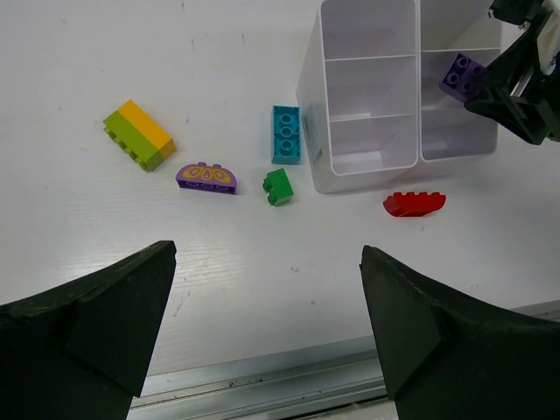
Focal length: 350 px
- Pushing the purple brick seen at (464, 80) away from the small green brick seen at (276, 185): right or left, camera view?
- right
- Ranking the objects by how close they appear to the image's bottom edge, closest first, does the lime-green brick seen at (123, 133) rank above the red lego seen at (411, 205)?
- no
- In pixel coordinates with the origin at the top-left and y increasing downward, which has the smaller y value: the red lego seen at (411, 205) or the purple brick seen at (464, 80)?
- the purple brick
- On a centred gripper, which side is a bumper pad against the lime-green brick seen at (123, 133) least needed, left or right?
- right
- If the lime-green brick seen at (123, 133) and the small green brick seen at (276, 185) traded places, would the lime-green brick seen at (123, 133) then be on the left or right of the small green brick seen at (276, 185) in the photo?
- right
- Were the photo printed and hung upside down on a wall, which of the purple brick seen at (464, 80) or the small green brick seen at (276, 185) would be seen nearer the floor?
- the purple brick
